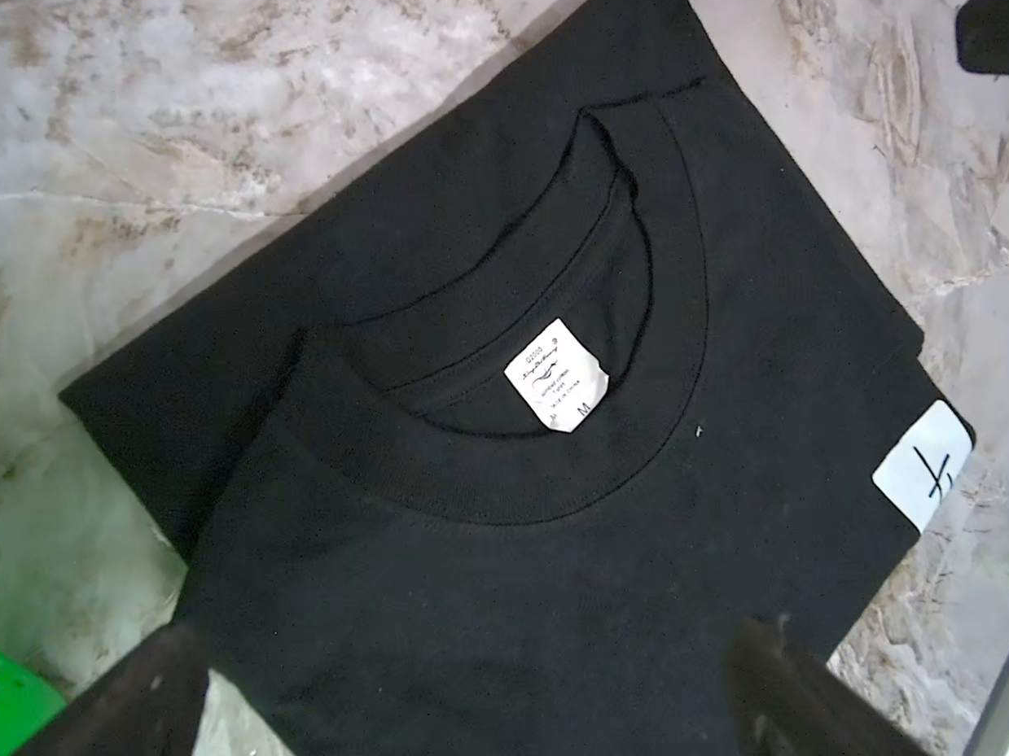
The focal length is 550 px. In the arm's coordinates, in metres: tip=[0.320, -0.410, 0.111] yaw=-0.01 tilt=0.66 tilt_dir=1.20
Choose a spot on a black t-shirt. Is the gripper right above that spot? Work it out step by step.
Black t-shirt: at (470, 589)
Spot straight below the gripper: (399, 546)
Error right in the picture ≈ 0.023 m
Error up in the picture ≈ -0.014 m
Picture right, in the arm's axes = (cos(yaw), sin(yaw)) = (cos(-0.01), sin(-0.01)) = (1.000, -0.010)
Picture up, in the arm's axes = (-sin(yaw), cos(yaw)) = (0.010, 1.000)
Move = error right · picture right + error up · picture up = 0.023 · (1.000, -0.010) + (-0.014) · (0.010, 1.000) = (0.023, -0.014) m
Target = tip + move = (0.320, -0.410) + (0.023, -0.014) = (0.343, -0.424) m
Distance to move = √(0.023² + (-0.014)²) = 0.027 m
Lined up (within 0.02 m)? 0.027 ≥ 0.02, so no
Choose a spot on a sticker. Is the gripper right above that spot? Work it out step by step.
Sticker: at (557, 375)
Spot straight below the gripper: (399, 546)
Error right in the picture ≈ 0.056 m
Error up in the picture ≈ 0.051 m
Picture right, in the arm's axes = (cos(yaw), sin(yaw)) = (cos(-0.01), sin(-0.01)) = (1.000, -0.010)
Picture up, in the arm's axes = (-sin(yaw), cos(yaw)) = (0.010, 1.000)
Move = error right · picture right + error up · picture up = 0.056 · (1.000, -0.010) + 0.051 · (0.010, 1.000) = (0.057, 0.050) m
Target = tip + move = (0.320, -0.410) + (0.057, 0.050) = (0.377, -0.360) m
Distance to move = √(0.057² + 0.050²) = 0.076 m
Lined up (within 0.02 m)? 0.076 ≥ 0.02, so no
